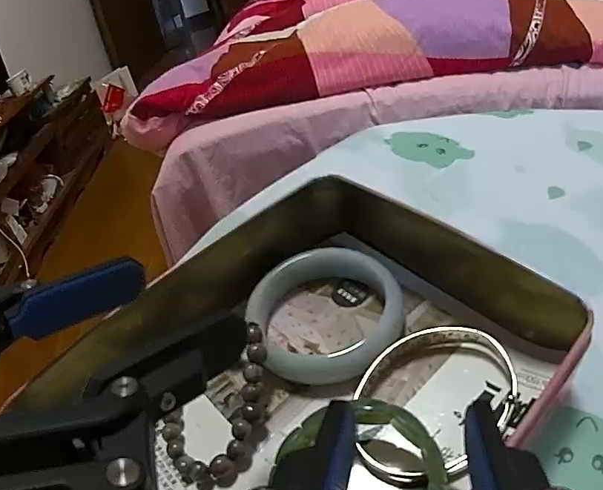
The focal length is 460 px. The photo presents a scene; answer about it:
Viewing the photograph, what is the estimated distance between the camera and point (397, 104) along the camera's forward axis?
749 mm

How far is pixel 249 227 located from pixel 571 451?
0.167 m

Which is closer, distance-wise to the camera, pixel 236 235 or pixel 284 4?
pixel 236 235

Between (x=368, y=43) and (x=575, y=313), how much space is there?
2.410 ft

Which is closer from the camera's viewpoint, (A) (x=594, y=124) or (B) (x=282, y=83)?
(A) (x=594, y=124)

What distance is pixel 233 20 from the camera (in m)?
1.311

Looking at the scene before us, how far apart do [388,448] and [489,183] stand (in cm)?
17.8

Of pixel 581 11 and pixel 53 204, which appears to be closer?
pixel 581 11

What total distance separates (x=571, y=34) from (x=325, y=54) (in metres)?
0.484

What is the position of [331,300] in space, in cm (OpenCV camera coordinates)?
(1.5, 2.7, 22.0)

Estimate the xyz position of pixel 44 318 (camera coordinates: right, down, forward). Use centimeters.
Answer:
(-9.7, 2.3, 14.8)

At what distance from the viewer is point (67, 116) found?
6.021ft

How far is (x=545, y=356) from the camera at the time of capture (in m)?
0.163

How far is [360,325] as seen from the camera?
20.6cm

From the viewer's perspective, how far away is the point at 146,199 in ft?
5.553

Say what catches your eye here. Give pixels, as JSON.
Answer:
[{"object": "tin", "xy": [461, 232]}, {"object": "pale bangle", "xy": [325, 317]}, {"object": "silver bangle", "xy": [439, 380]}]

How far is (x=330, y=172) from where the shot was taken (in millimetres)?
301

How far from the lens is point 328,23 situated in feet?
2.661
